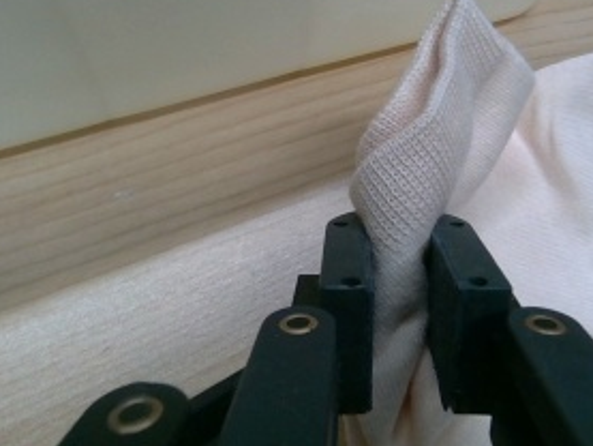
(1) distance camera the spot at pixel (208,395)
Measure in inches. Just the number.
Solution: 2.7
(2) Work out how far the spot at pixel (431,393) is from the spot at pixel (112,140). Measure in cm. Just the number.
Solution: 10.6
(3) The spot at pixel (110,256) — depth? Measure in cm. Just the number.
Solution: 11.9
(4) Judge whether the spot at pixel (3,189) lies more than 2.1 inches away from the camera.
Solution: yes
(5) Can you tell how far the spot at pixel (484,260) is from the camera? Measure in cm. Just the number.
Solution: 7.8
